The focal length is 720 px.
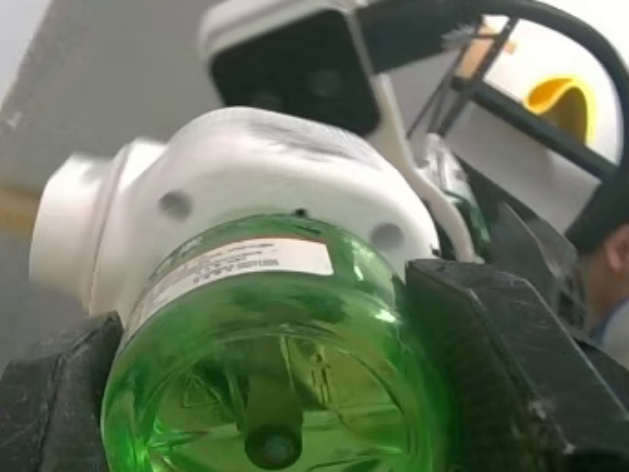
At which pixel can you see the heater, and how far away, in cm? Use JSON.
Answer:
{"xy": [226, 183], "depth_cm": 12.2}

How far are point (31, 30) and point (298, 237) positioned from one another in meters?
0.49

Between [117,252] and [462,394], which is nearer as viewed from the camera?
[462,394]

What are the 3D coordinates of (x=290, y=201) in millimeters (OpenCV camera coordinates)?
(-4, -6, 124)

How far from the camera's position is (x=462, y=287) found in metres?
0.09

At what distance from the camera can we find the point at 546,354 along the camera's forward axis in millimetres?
74

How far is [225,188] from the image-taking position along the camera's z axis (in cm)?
12.2

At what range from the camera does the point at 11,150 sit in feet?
1.77

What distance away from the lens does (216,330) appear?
86 mm

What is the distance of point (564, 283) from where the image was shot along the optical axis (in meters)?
0.22

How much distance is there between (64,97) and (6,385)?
19.75 inches

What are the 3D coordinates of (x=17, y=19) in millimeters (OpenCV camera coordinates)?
(-203, -150, 470)

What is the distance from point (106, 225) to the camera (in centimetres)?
13.3

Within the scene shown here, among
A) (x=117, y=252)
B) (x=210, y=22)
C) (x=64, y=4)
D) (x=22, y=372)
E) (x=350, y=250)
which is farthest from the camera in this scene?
(x=64, y=4)

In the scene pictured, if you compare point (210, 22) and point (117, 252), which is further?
point (210, 22)

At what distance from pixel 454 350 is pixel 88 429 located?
0.04 metres

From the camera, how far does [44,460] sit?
6.5cm

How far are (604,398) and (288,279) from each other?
0.121 ft
